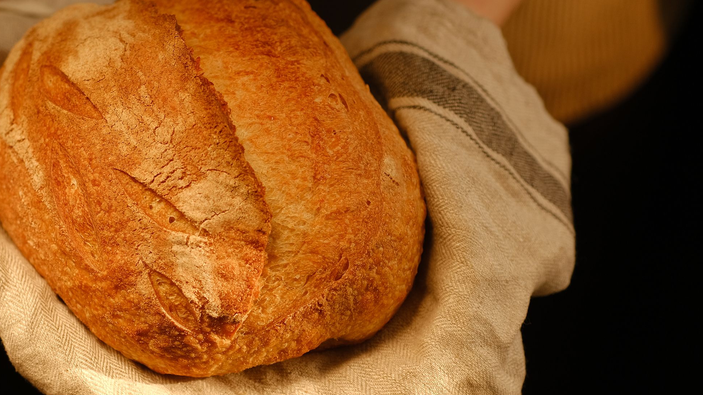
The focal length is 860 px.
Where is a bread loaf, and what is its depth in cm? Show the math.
Location: (201, 174)
Edge pixels: (7, 62), (407, 289)
Size in the image = sqrt((407 - 7)^2 + (289 - 62)^2) = 460 px
True size: about 22.0 cm
Depth = focal length * true size / size in the image = 860 * 22.0 / 460 = 41.1 cm
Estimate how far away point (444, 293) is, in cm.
42.3
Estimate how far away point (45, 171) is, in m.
0.424
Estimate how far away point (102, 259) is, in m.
0.404
